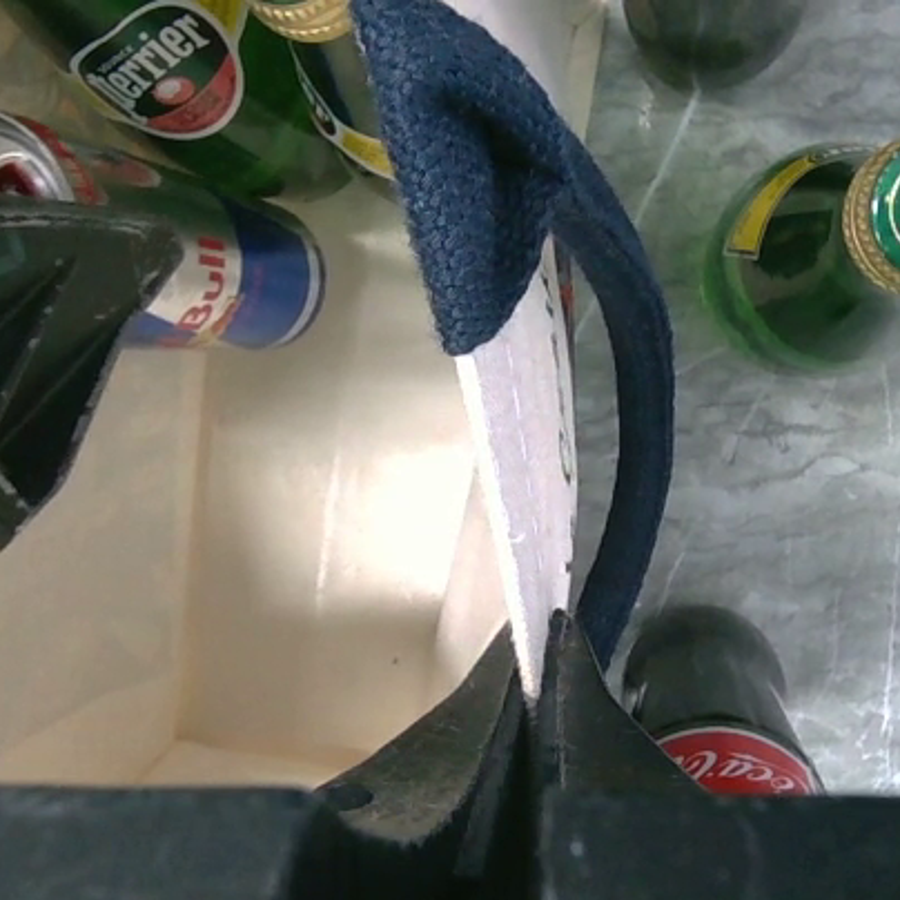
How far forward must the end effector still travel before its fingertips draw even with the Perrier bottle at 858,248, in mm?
Looking down the gripper's axis, the fingertips are behind the Perrier bottle at 858,248 by 62 mm.
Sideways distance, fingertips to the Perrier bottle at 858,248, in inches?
Compared with the fingertips, the Perrier bottle at 858,248 sits off to the side by 2.3 in right.
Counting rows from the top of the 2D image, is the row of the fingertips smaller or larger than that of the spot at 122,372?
The row number is larger for the fingertips.
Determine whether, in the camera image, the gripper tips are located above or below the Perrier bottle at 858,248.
In the camera image, the gripper tips are below the Perrier bottle at 858,248.
